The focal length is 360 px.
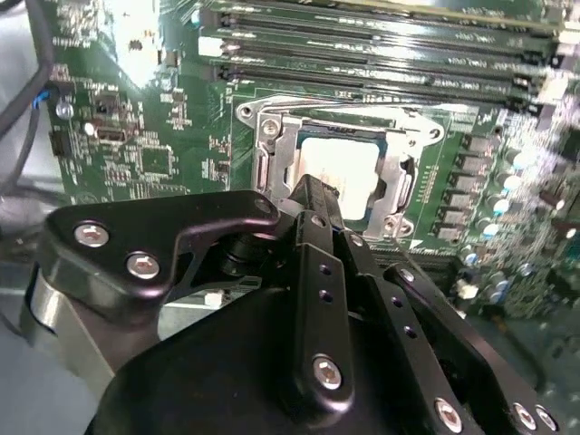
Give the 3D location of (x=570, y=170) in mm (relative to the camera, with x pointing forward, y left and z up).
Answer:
(191, -152, 24)

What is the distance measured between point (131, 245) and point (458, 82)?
162mm

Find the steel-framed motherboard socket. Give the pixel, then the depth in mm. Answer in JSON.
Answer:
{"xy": [399, 175], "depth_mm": 185}

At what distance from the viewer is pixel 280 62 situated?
0.534 feet

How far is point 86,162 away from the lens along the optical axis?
7.38 inches

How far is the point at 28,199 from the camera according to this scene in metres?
0.21

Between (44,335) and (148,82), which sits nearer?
(44,335)

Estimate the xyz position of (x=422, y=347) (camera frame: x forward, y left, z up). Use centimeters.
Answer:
(8.2, -3.1, -3.0)

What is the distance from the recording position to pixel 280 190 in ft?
0.62

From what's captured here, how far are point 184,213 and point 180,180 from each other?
0.11m

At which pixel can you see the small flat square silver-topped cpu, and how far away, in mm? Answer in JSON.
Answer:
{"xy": [343, 167], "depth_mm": 182}

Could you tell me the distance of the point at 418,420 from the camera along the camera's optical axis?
6.4cm

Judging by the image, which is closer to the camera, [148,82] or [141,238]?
[141,238]

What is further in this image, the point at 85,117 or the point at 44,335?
the point at 85,117

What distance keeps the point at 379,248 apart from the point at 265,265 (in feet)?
0.39

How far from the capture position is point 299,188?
0.16 meters

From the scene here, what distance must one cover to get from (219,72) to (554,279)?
0.23 metres

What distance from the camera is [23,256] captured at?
234mm

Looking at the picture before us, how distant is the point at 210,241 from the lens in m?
0.10
